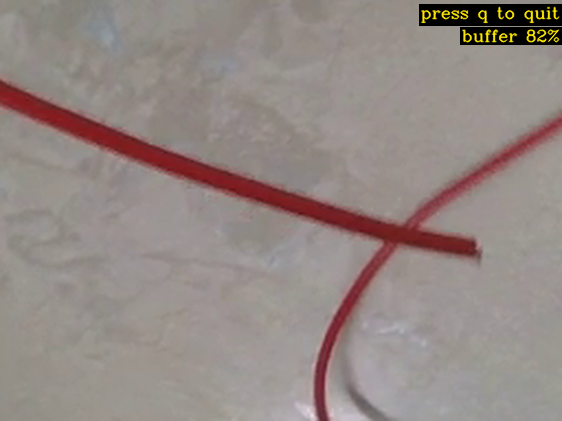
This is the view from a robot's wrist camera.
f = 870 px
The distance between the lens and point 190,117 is 0.28 m.
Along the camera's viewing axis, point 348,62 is 0.25 m out.
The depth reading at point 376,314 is 0.24 m.
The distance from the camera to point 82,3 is 0.30 m.
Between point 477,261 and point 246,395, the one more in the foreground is point 477,261.
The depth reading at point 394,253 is 0.24 m.
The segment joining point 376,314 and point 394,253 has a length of 0.02 m.
